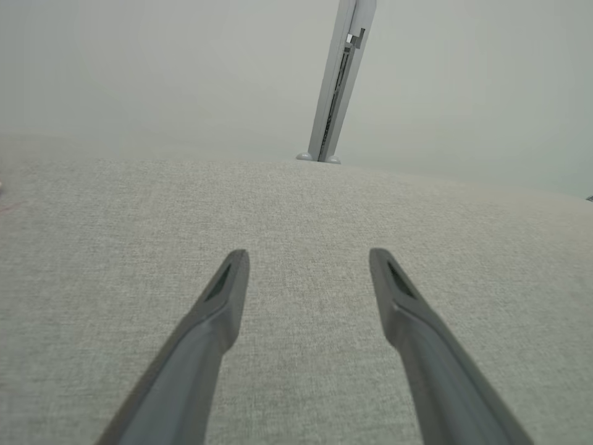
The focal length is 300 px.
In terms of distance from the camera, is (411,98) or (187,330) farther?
(411,98)

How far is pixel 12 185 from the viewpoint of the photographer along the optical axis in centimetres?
23.4

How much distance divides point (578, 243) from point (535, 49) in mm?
576

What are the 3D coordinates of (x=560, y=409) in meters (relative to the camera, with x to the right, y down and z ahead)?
(0.146, 0.104, 0.148)

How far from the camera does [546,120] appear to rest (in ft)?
2.489

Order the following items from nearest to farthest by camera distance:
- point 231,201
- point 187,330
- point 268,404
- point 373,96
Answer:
point 187,330, point 268,404, point 231,201, point 373,96

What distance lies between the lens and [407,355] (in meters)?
0.070

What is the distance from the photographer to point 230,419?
0.124 metres

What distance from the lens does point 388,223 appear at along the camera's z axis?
0.269 m

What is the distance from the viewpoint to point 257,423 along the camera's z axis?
0.407 feet

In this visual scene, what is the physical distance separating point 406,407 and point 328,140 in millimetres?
654

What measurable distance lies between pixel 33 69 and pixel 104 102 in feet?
0.395

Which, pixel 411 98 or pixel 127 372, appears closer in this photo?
pixel 127 372

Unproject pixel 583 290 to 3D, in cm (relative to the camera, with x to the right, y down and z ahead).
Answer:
(25.0, 5.9, 23.8)

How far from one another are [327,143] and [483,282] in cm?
56.5

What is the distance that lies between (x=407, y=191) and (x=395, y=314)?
292 millimetres

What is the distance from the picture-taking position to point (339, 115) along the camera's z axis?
688 millimetres

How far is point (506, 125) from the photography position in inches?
29.65

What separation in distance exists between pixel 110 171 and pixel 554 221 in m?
0.495

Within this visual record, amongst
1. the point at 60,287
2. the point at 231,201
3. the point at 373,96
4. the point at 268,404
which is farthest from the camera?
the point at 373,96

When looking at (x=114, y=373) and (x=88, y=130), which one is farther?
(x=88, y=130)

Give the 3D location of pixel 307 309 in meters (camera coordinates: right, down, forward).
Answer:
(0.006, 0.051, 0.175)

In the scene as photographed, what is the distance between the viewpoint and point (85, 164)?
27.8 cm
